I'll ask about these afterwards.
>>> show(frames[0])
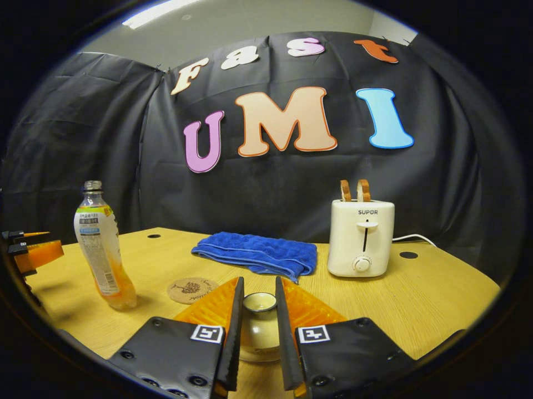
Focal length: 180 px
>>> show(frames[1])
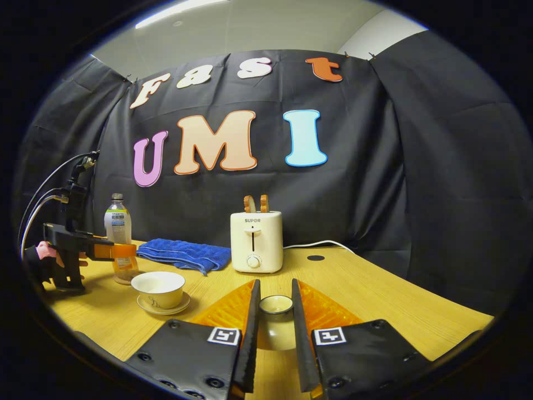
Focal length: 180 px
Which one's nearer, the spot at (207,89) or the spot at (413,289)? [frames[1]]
spot at (413,289)
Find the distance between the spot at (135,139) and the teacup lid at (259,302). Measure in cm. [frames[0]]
114.4
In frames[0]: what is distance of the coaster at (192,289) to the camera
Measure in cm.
26.6
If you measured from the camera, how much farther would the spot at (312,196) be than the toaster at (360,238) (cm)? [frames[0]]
33.4
